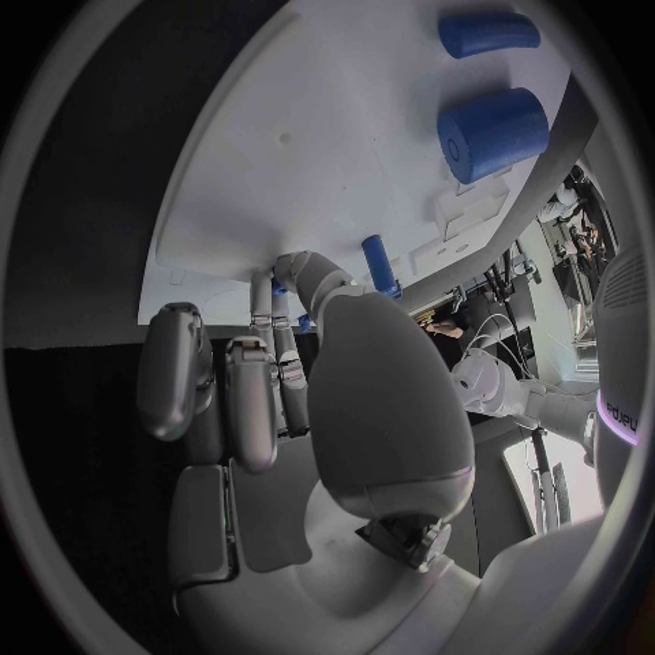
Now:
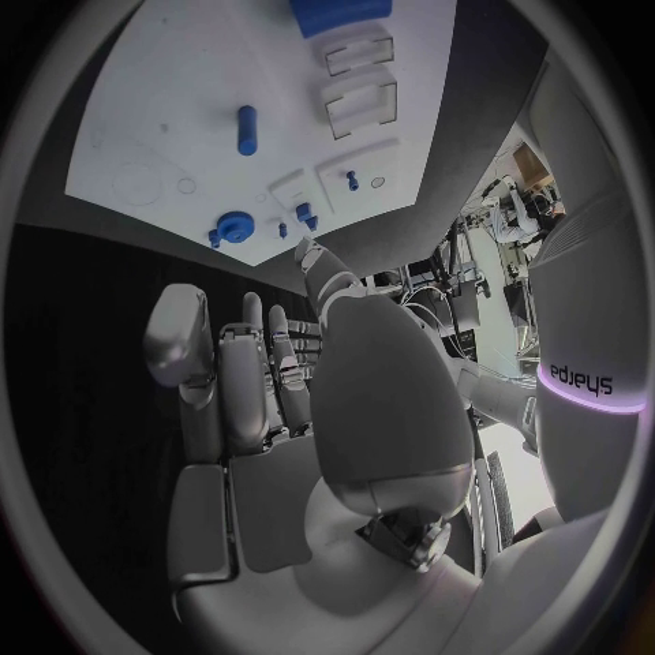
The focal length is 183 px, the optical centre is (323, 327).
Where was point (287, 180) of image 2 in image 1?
hidden
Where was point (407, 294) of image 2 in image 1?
[459, 300]
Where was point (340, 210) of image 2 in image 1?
[422, 273]
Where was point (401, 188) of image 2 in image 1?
[478, 243]
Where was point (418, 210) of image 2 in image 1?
[486, 248]
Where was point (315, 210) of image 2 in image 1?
[401, 280]
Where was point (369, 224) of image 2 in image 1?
[440, 270]
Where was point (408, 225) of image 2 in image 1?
[474, 260]
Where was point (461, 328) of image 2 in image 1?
[519, 327]
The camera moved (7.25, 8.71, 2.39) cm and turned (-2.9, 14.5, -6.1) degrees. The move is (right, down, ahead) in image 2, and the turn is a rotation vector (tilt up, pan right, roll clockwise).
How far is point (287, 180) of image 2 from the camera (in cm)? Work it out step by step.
Match in image 1: hidden, so can't triangulate
Depth by eye: about 20.7 cm
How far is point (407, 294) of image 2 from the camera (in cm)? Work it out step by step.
Match in image 1: (459, 300)
Lens distortion: too large to triangulate
Depth by eye: about 136.4 cm
